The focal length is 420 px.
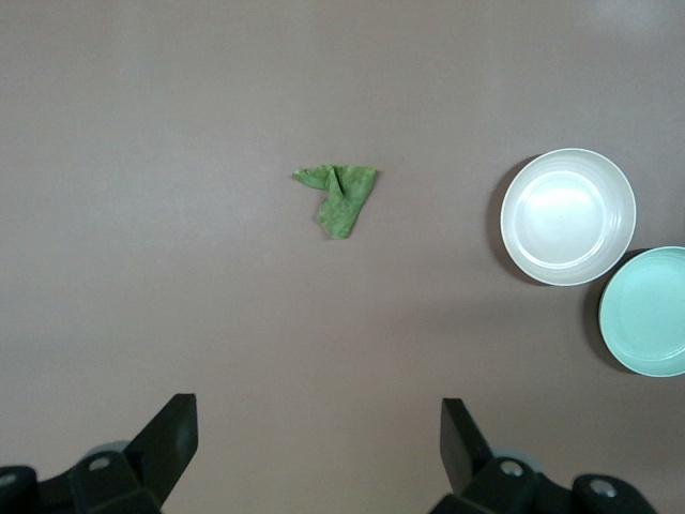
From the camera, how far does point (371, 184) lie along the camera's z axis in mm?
592

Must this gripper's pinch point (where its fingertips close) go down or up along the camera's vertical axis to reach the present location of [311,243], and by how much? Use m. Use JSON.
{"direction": "up", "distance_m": 0.089}

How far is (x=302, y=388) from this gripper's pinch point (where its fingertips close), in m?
0.496

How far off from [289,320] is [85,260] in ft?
1.046

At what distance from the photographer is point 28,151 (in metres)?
0.600

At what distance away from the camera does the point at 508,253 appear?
0.595 meters

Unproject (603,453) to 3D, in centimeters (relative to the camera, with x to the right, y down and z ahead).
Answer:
(41.0, 30.5, 65.4)

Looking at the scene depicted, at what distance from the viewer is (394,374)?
2.095ft

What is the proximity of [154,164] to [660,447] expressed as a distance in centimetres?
89.6

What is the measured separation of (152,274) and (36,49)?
0.355 meters

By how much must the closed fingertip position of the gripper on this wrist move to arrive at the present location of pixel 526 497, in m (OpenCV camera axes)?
(0.052, -0.008, -0.069)

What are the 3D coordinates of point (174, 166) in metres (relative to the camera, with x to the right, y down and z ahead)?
(-0.250, -0.139, 0.605)

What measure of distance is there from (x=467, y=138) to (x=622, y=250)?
278 mm

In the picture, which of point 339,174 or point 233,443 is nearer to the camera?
point 339,174

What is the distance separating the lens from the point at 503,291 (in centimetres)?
62.8

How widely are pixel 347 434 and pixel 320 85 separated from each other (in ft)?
1.732

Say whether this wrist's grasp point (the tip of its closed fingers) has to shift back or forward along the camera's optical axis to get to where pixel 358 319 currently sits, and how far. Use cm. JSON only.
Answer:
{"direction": "forward", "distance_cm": 46.6}

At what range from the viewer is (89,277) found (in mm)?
619

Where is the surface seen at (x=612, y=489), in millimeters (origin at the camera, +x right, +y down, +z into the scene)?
(61, 52, 93)

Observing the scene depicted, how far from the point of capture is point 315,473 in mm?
652

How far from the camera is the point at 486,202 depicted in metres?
0.615

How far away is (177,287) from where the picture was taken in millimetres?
622

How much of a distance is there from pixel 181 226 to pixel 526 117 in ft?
1.745

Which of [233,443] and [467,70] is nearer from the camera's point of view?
[467,70]
